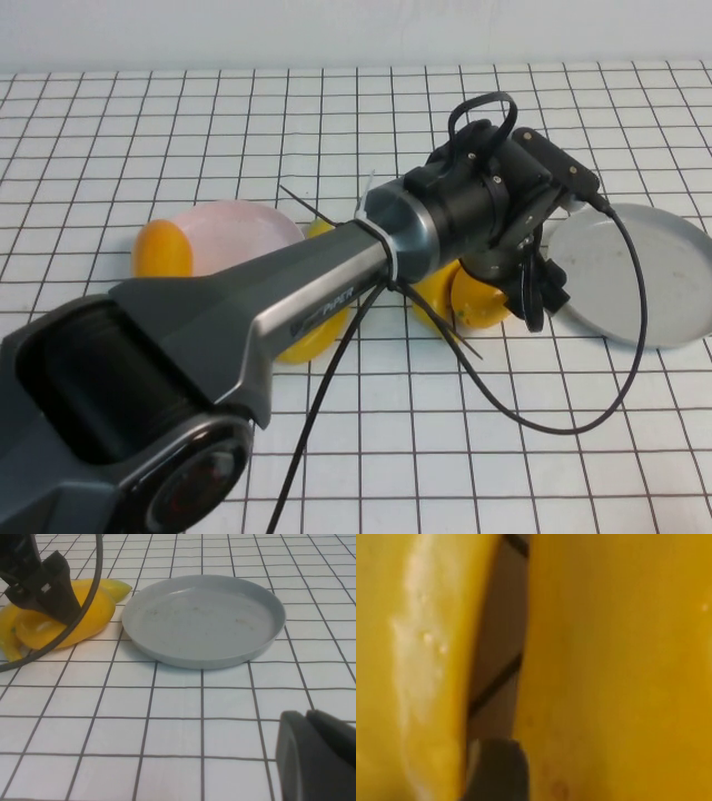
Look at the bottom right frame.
[request] distance the banana at (399, 637) and the mango at (684, 703)
[reply] 0.05 m
[request] distance the spot at (622, 692) and the spot at (409, 650)
[reply] 0.04 m
[request] distance the spot at (618, 731) and the spot at (646, 650)
[reply] 0.01 m
